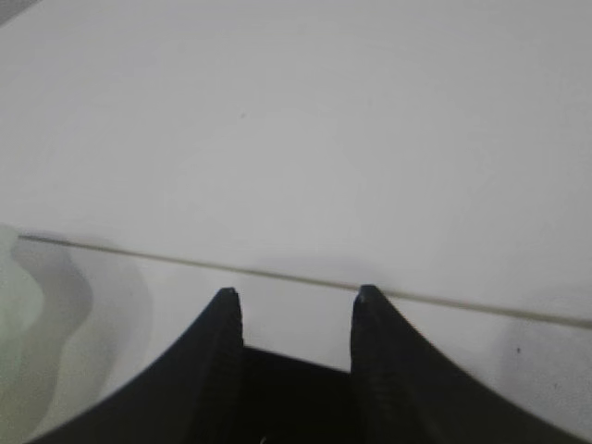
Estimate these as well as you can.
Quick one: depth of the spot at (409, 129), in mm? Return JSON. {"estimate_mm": 361}
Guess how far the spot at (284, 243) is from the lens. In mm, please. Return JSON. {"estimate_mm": 303}
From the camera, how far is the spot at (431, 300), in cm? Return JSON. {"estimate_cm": 25}
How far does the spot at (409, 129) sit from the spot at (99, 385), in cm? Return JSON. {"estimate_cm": 28}
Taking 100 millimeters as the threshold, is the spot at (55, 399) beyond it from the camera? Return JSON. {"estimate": true}
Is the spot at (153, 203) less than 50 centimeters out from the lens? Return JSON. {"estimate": true}
